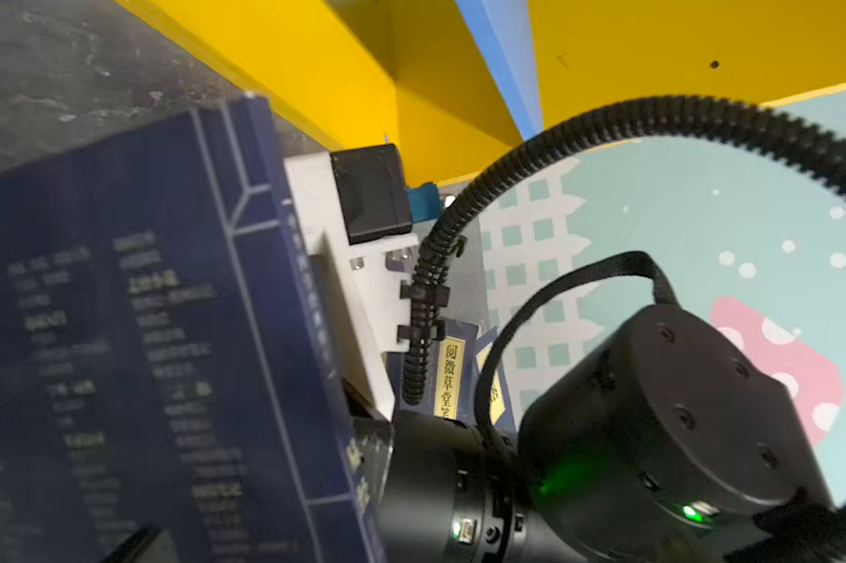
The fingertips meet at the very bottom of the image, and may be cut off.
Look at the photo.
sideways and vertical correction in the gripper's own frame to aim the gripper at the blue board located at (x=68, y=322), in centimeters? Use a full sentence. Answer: It's 6.8 centimeters to the left and 3.5 centimeters up in the gripper's frame.
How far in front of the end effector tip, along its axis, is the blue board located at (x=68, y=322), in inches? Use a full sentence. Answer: In the gripper's forward direction, the gap from the tips to the blue board located at (x=68, y=322) measures 1.0 inches.
